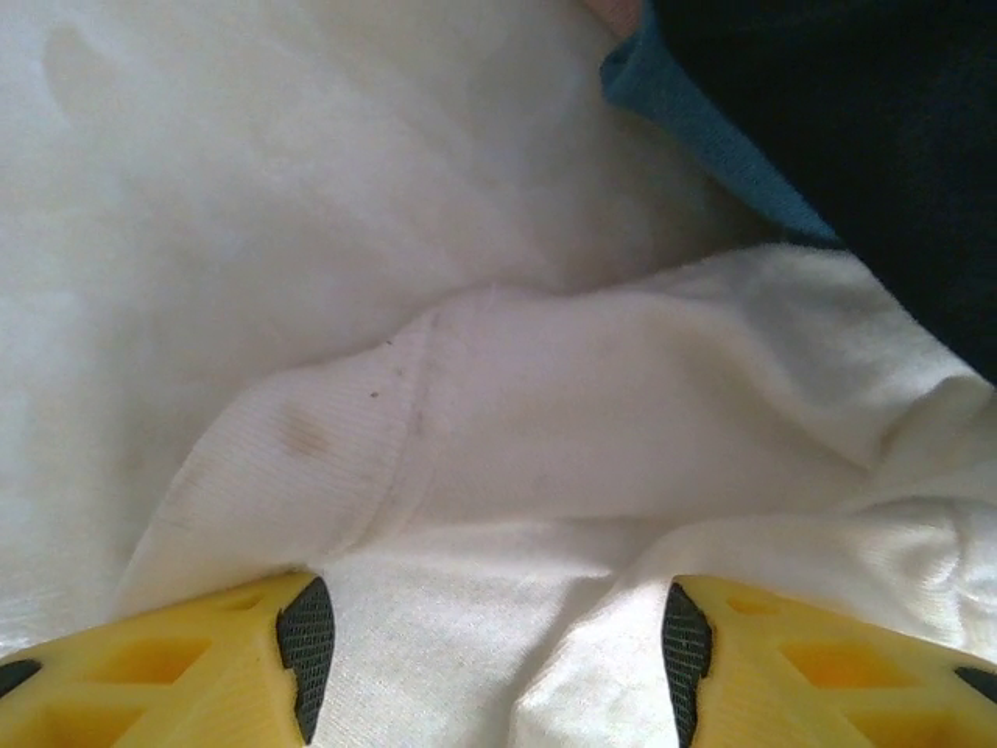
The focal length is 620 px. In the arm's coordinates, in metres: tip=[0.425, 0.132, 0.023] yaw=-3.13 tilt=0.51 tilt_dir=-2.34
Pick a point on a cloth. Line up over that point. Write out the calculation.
Cloth: pixel (500, 479)
Where the gripper would land: (473, 579)
Error right in the picture ~ 0.002 m
Error up in the picture ~ 0.019 m
Picture right, in the arm's axes = (cos(yaw), sin(yaw)) = (cos(-3.13), sin(-3.13)) = (-1.000, -0.012)
Picture up, in the arm's axes = (-sin(yaw), cos(yaw)) = (0.012, -1.000)
Move = error right * picture right + error up * picture up = 0.002 * (-1.000, -0.012) + 0.019 * (0.012, -1.000) = (-0.002, -0.019) m
Target = tip + move = (0.425, 0.132) + (-0.002, -0.019) = (0.423, 0.113) m
Distance to move = sqrt((-0.002)**2 + (-0.019)**2) = 0.019 m
Already lined up (within 0.02 m)? 0.019 < 0.02, so yes
